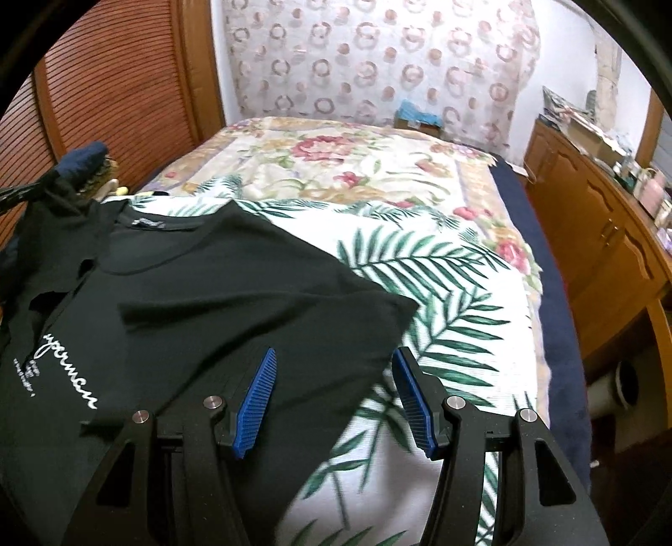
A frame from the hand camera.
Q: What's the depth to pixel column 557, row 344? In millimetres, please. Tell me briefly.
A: Relative to the camera, pixel column 557, row 344 sits at a depth of 391 millimetres.
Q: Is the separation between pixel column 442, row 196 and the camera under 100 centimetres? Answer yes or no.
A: Yes.
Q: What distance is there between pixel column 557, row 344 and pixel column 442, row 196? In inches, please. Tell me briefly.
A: Pixel column 557, row 344 and pixel column 442, row 196 are 21.4 inches apart.
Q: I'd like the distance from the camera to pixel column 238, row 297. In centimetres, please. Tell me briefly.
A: In this image, the depth of pixel column 238, row 297 is roughly 14.4 centimetres.
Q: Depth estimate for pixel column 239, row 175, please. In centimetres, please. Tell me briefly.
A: Pixel column 239, row 175 sits 77.9 centimetres from the camera.
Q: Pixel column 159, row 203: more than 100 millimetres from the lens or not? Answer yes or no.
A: Yes.
